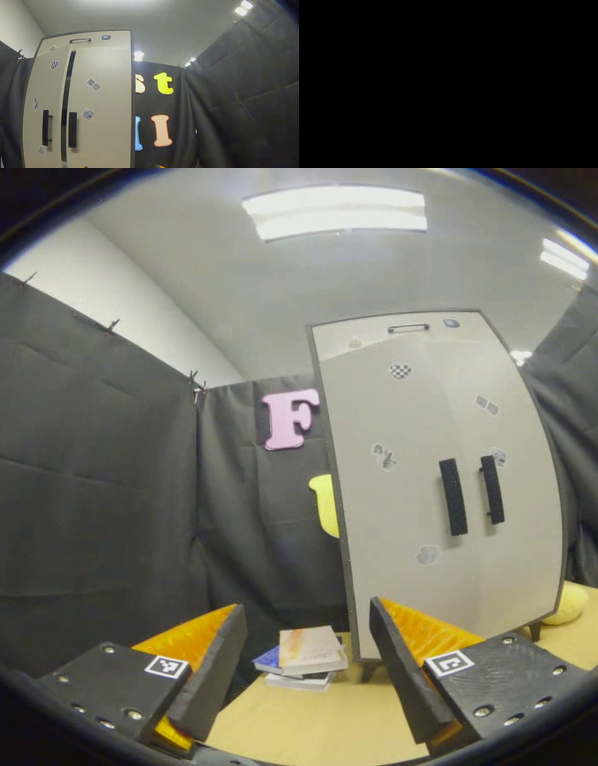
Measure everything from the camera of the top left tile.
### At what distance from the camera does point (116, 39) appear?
66.1 centimeters.

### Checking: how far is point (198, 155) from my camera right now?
98.0 centimeters.

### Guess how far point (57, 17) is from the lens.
169.1 centimeters.

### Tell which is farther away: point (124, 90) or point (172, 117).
Point (172, 117).

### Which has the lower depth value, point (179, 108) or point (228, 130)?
Point (228, 130).

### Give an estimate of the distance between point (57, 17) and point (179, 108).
245.7 centimeters.

